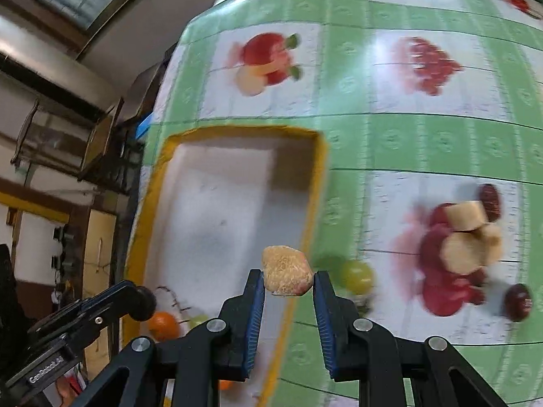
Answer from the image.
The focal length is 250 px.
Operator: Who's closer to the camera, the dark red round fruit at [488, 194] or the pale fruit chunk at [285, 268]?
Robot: pale fruit chunk
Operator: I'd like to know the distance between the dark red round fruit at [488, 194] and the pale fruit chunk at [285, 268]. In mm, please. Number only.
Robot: 161
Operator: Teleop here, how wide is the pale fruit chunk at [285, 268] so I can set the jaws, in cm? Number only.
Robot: 2.3
